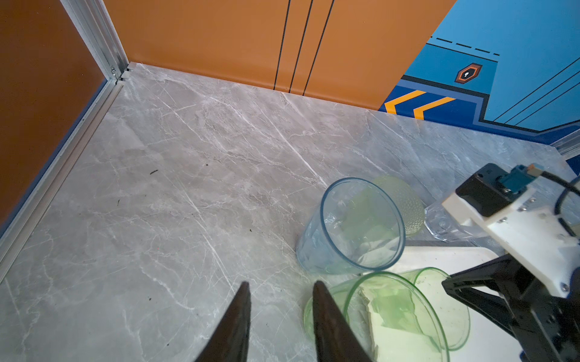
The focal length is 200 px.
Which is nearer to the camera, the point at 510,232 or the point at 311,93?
the point at 510,232

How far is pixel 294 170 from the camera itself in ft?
1.211

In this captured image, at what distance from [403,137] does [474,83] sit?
7.78 inches

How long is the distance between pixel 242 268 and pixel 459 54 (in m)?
0.564

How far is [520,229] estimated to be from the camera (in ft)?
0.533

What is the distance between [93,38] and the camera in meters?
0.376

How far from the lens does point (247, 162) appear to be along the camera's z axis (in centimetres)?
35.8

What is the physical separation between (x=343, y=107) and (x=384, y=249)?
36.1cm

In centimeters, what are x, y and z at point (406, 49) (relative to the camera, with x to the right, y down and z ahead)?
(25.1, -24.1, 41.1)

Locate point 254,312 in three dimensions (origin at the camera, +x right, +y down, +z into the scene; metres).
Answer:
(-0.036, 0.159, 0.256)

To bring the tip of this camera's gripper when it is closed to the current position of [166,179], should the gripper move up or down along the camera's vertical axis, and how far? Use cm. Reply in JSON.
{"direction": "up", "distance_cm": 4.8}

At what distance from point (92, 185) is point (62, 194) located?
0.034m

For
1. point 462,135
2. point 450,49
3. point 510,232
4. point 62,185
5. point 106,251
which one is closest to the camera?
point 510,232

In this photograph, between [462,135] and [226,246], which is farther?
[462,135]

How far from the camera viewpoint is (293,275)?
0.935 feet

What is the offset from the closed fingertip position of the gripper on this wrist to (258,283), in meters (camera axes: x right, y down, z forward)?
(-0.031, 0.082, 0.178)

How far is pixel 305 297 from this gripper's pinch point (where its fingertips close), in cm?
21.0

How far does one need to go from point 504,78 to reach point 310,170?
1.612 feet

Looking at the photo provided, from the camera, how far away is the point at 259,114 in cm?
41.6

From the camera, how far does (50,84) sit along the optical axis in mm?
316

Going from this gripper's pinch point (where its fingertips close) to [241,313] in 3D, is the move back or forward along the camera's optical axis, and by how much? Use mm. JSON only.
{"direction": "back", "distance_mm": 21}

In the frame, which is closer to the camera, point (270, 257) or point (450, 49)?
point (270, 257)

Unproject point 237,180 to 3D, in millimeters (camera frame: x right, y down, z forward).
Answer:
(-75, 5, 337)

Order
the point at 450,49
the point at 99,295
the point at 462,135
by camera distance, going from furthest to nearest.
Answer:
the point at 462,135, the point at 450,49, the point at 99,295

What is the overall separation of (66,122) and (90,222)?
202 millimetres

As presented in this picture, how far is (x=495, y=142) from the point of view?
534 mm

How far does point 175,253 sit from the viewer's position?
27.0 centimetres
